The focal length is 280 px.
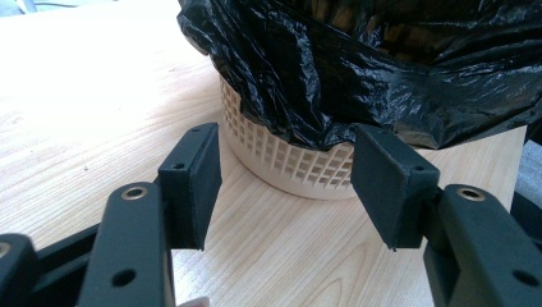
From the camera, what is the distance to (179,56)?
36.2 cm

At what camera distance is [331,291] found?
0.652 feet

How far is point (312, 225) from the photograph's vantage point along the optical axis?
9.08 inches

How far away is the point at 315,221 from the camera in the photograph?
0.766ft

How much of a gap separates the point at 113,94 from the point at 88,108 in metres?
0.03

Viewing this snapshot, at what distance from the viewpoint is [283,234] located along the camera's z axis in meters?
0.22

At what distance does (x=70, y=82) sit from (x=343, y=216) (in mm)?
311

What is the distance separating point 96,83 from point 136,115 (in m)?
0.07

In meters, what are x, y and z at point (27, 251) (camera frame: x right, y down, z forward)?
(-0.051, 0.020, 0.057)

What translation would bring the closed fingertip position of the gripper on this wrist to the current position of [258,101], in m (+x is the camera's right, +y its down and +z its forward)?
(-0.010, -0.019, 0.020)

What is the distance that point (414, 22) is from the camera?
0.366 feet

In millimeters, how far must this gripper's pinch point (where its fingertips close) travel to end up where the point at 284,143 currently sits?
91

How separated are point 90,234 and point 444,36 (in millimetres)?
141

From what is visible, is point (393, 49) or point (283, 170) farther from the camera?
point (283, 170)

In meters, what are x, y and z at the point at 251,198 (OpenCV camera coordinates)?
(-0.017, 0.039, 0.238)

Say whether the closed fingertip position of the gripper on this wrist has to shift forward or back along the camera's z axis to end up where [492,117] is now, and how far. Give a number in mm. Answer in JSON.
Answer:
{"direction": "forward", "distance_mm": 24}

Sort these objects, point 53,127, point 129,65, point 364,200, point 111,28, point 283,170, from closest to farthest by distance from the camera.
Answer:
1. point 364,200
2. point 283,170
3. point 53,127
4. point 129,65
5. point 111,28

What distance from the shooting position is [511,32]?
4.29 inches

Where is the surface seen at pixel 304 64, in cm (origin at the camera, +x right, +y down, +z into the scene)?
(1.4, -3.7, 11.6)

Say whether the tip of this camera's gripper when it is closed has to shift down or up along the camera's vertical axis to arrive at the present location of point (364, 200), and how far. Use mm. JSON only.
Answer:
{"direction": "down", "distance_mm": 22}

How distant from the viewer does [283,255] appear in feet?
0.69

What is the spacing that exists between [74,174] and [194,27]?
181 millimetres

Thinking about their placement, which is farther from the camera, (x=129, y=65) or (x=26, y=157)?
(x=129, y=65)

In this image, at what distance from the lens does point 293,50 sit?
113 millimetres

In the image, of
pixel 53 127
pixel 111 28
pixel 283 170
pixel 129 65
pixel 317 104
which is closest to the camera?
pixel 317 104

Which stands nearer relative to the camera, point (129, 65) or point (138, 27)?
point (129, 65)

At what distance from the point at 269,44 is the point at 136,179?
0.17m
